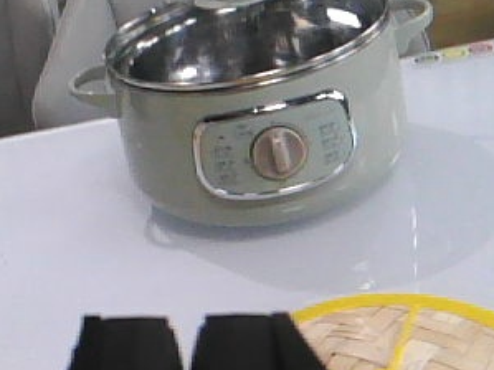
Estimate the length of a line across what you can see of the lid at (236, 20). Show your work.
Physical span ≈ 23.1 cm
Endpoints: (118, 32), (386, 5)
Span in the image = √((386 - 118)² + (32 - 5)²) = 269 px
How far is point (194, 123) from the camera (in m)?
0.602
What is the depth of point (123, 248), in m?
0.687
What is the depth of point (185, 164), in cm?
62.2
